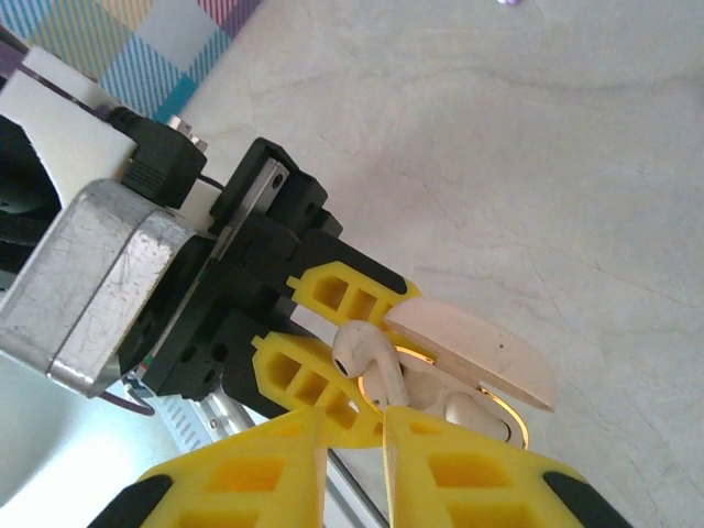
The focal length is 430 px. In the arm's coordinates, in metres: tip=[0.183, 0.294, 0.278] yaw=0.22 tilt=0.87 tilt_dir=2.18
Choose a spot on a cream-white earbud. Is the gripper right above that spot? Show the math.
Cream-white earbud: pixel (360, 343)
Where the gripper would land: (503, 414)
Offset right in the picture ≈ -0.010 m
Offset up in the picture ≈ 0.023 m
Picture right, in the arm's axes = (cos(yaw), sin(yaw)) = (cos(0.22), sin(0.22)) = (0.976, 0.218)
Picture up, in the arm's axes = (-sin(yaw), cos(yaw)) = (-0.218, 0.976)
Move = offset right · picture right + offset up · picture up = -0.010 · (0.976, 0.218) + 0.023 · (-0.218, 0.976) = (-0.015, 0.020) m
Target = tip + move = (0.183, 0.294) + (-0.015, 0.020) = (0.168, 0.314) m
Length of the move = √((-0.015)² + 0.020²) = 0.025 m
Lined up (within 0.02 m)? 0.025 ≥ 0.02, so no
